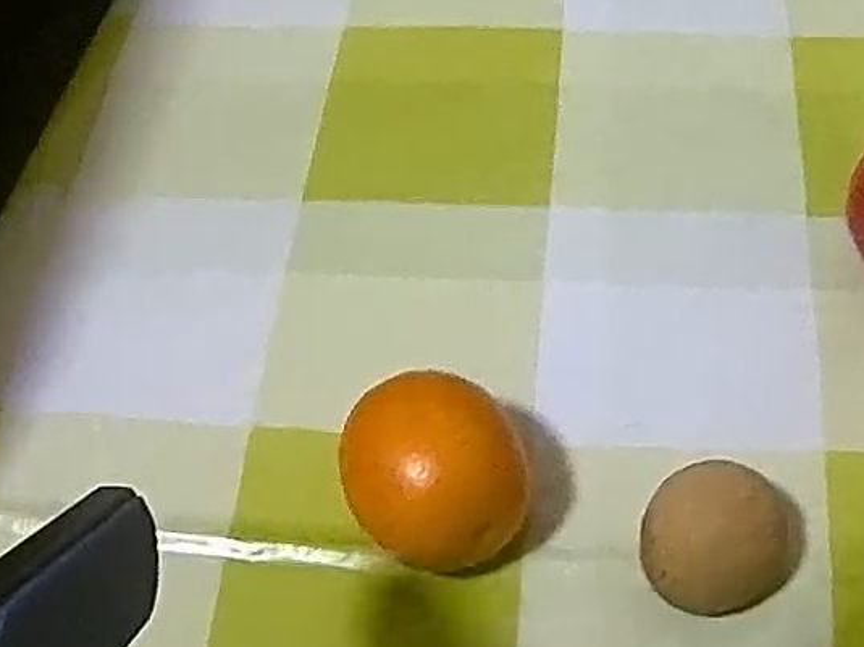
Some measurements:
If the robot kept only the left half of the image, would the small brown fruit located at <719, 536> still be visible?
=> no
Is a right pan the correct fix for the small brown fruit located at <719, 536> being off-centre?
=> yes
